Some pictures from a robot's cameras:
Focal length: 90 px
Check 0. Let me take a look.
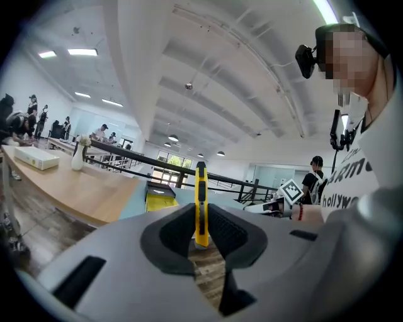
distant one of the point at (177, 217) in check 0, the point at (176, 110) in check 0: The point at (176, 110) in check 0.
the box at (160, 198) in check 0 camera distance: 0.61m.
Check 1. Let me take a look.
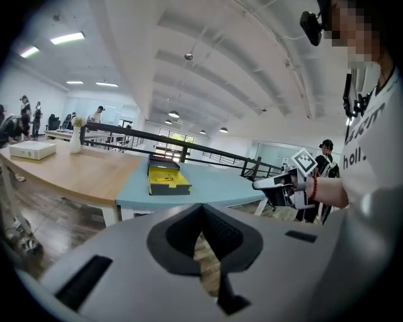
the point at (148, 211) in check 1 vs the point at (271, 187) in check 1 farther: The point at (148, 211) in check 1.
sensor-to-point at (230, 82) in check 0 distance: 2.30m.
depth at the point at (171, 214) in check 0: 0.08m.
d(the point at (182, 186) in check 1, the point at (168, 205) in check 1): 0.15m.
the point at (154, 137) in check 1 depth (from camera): 0.95m.
